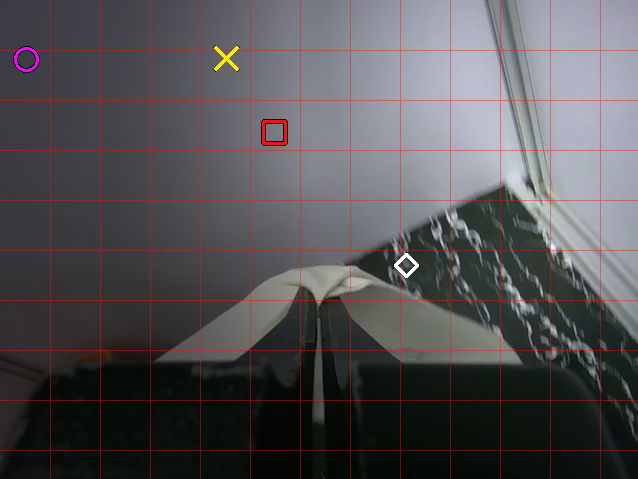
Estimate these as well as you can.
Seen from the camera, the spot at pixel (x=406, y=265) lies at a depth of 0.771 m.
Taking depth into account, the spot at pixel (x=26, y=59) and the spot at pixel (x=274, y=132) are 0.335 m apart.
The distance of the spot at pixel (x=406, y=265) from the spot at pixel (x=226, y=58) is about 0.482 m.
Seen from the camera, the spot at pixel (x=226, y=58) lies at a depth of 0.535 m.
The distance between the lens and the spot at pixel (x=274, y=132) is 0.624 m.
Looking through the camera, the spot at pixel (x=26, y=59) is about 0.495 m away.
